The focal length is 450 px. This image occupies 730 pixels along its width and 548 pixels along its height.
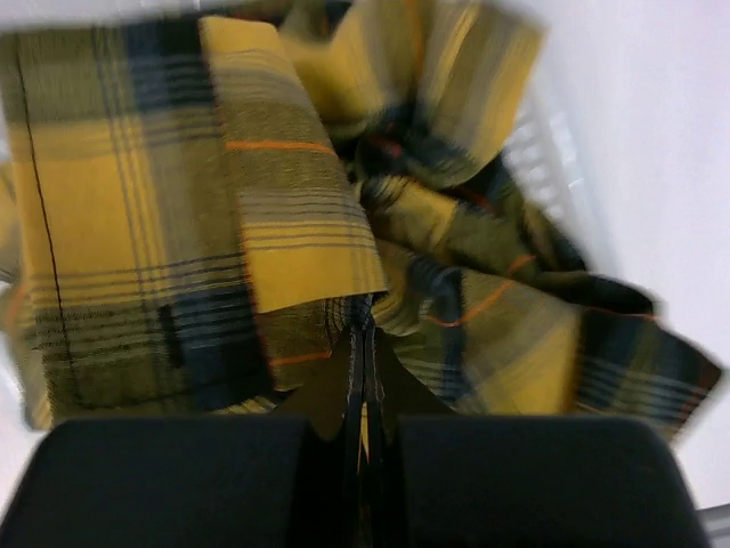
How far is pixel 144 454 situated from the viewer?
0.032 m

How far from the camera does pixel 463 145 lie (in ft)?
0.607

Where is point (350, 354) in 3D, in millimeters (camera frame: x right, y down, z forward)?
(-5, 19, 112)

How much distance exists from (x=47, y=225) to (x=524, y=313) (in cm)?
16.2

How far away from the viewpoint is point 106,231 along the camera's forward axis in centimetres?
11.7

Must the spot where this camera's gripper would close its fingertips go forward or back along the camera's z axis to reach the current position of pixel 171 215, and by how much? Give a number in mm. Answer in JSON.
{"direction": "back", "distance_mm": 30}

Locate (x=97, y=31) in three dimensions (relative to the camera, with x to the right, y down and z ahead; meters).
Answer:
(-0.076, -0.070, 0.124)

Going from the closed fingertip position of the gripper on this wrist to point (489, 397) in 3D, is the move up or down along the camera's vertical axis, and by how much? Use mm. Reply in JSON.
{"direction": "down", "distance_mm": 26}

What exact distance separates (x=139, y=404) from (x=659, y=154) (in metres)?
0.368

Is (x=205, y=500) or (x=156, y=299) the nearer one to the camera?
(x=205, y=500)

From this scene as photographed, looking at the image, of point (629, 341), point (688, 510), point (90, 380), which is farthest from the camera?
point (629, 341)

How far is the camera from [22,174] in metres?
0.114

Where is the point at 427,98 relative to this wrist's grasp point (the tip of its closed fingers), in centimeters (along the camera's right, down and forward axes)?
(2.5, -9.3, 3.3)

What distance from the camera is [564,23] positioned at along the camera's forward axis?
294 mm

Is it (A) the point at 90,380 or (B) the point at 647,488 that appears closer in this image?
(B) the point at 647,488

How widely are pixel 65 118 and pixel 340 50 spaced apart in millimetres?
95

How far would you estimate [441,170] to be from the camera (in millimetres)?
189

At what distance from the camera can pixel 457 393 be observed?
17.4 cm

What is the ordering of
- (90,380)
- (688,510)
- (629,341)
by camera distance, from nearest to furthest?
(688,510) < (90,380) < (629,341)

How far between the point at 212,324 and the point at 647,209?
0.334 meters

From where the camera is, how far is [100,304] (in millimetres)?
115

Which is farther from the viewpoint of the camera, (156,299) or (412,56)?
(412,56)

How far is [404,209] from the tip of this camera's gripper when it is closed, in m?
0.066

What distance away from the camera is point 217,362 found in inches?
4.71

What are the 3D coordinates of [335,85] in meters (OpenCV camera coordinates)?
(-0.013, -0.074, 0.170)

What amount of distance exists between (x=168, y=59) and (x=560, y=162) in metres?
0.263

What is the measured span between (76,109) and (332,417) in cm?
10.9
